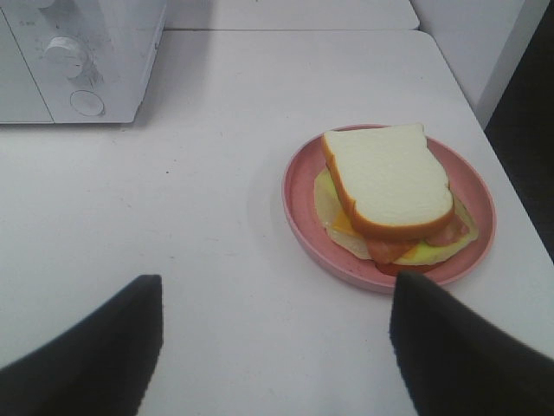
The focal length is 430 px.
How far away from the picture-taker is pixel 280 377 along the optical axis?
341 mm

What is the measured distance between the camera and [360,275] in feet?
1.294

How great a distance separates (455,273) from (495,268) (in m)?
0.058

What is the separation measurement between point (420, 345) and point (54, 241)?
400mm

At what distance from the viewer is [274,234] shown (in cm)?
43.0

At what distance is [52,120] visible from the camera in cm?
50.2

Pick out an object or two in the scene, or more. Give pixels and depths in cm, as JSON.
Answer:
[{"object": "sandwich", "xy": [389, 182], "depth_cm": 40.7}]

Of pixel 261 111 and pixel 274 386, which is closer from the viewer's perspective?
pixel 274 386

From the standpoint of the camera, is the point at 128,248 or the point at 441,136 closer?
the point at 128,248

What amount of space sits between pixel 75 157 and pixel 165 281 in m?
0.200

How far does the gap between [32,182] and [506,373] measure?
0.496m

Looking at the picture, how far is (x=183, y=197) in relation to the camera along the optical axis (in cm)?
45.8

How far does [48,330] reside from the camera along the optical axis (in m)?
0.361

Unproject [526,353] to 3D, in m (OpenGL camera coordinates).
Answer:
(0.045, -0.029, -0.079)

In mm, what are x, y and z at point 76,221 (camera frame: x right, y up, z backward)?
(-199, -28, -434)

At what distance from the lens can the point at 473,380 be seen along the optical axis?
0.259 feet

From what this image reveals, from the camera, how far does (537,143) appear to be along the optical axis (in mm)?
1654
